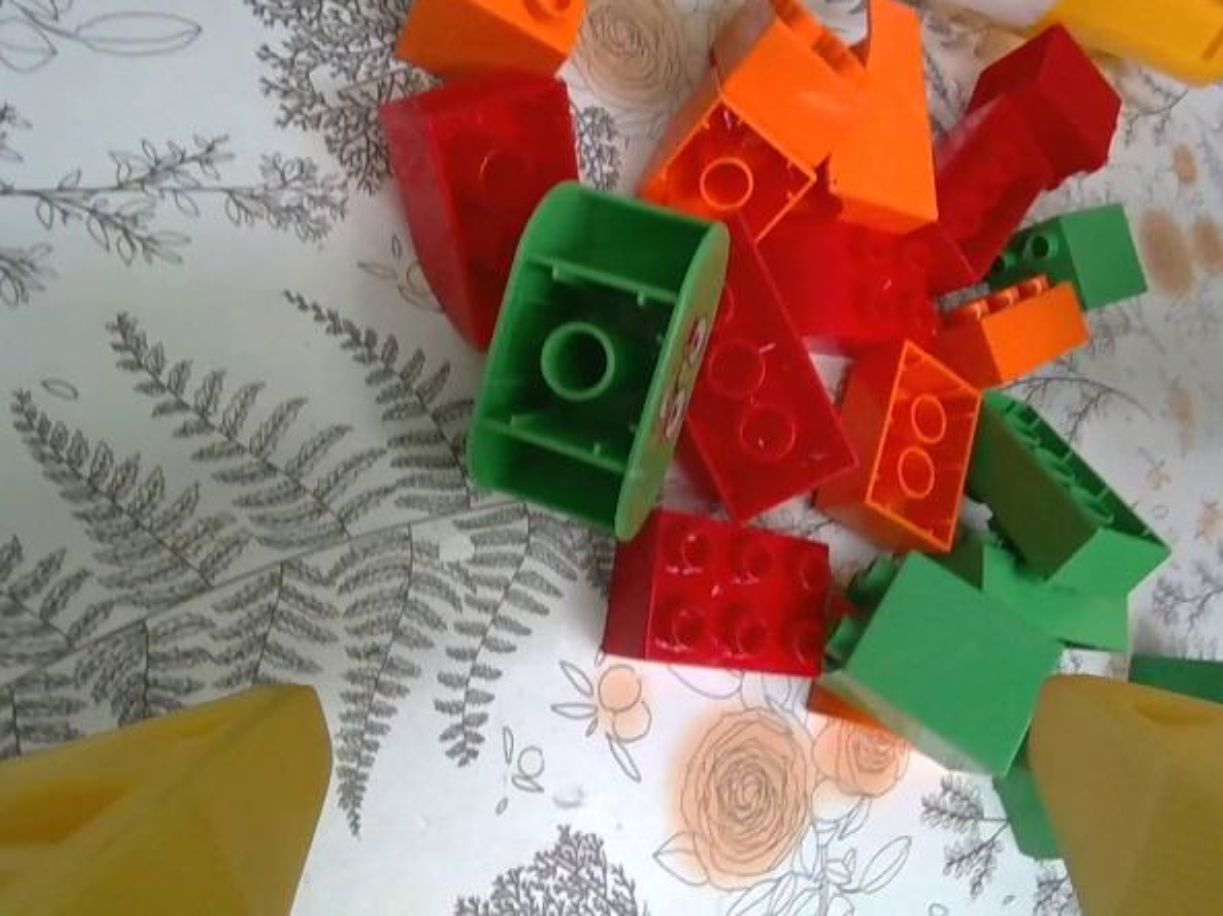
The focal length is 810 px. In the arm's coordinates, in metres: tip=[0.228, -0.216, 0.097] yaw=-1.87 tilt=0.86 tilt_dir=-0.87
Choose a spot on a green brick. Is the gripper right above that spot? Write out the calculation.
Green brick: pixel (599, 357)
Going straight down, the gripper lands at: (463, 675)
Error right in the picture ≈ 0.010 m
Error up in the picture ≈ 0.058 m
Picture right, in the arm's axes = (cos(yaw), sin(yaw)) = (cos(-1.87), sin(-1.87)) = (-0.295, -0.956)
Picture up, in the arm's axes = (-sin(yaw), cos(yaw)) = (0.956, -0.295)
Move = error right × picture right + error up × picture up = 0.010 × (-0.295, -0.956) + 0.058 × (0.956, -0.295) = (0.052, -0.027) m
Goal = tip + move = (0.228, -0.216) + (0.052, -0.027) = (0.280, -0.243) m
Length of the move = √(0.052² + (-0.027)²) = 0.059 m
Lined up (within 0.02 m)? 0.059 ≥ 0.02, so no
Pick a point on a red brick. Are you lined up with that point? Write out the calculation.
Red brick: pixel (720, 591)
Going straight down, the gripper lands at: (463, 675)
Error right in the picture ≈ 0.049 m
Error up in the picture ≈ 0.016 m
Picture right, in the arm's axes = (cos(yaw), sin(yaw)) = (cos(-1.87), sin(-1.87)) = (-0.295, -0.956)
Picture up, in the arm's axes = (-sin(yaw), cos(yaw)) = (0.956, -0.295)
Move = error right × picture right + error up × picture up = 0.049 × (-0.295, -0.956) + 0.016 × (0.956, -0.295) = (0.001, -0.052) m
Goal = tip + move = (0.228, -0.216) + (0.001, -0.052) = (0.229, -0.268) m
Length of the move = √(0.001² + (-0.052)²) = 0.052 m
Lined up (within 0.02 m)? 0.052 ≥ 0.02, so no
